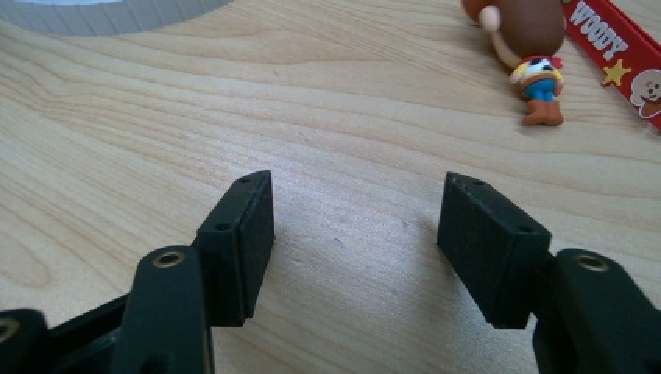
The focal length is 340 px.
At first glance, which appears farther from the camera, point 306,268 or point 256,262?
point 306,268

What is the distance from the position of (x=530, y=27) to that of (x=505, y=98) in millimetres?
27

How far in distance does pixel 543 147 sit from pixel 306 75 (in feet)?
0.319

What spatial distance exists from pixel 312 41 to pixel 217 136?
6.5 centimetres

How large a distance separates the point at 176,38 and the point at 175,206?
0.291 ft

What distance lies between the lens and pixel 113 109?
13.4cm

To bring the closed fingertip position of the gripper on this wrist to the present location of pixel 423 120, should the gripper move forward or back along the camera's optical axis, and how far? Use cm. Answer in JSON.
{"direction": "forward", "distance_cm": 2.0}

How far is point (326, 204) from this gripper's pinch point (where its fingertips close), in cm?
1.0

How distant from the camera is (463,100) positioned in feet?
0.450

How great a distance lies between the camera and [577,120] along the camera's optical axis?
133mm

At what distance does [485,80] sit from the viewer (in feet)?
0.470

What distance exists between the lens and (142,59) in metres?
0.149

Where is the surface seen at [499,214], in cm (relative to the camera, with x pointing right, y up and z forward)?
(3.6, -0.6, 7.1)

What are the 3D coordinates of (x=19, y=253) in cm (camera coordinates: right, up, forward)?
(-9.7, -2.1, 10.5)

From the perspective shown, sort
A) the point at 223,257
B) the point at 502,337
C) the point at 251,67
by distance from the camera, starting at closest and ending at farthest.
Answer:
the point at 223,257 → the point at 502,337 → the point at 251,67

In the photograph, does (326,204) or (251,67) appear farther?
(251,67)

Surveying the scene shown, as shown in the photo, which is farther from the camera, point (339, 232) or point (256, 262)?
point (339, 232)

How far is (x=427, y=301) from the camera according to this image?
0.324 feet

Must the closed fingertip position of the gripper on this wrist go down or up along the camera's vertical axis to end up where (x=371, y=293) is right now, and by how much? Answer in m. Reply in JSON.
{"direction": "down", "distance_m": 0.025}

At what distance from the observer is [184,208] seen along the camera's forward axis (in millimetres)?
113

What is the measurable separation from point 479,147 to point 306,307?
0.085 m

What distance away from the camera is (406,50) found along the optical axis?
152 mm

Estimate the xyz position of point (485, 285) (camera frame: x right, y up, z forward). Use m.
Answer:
(0.034, -0.022, 0.073)

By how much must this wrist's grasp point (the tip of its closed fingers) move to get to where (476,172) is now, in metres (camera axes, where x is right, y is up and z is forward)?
(0.043, 0.012, 0.008)

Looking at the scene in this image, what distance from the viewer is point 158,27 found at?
15.9cm

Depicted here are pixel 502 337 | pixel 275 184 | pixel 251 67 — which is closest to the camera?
pixel 502 337

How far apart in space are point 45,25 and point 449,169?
0.188 meters
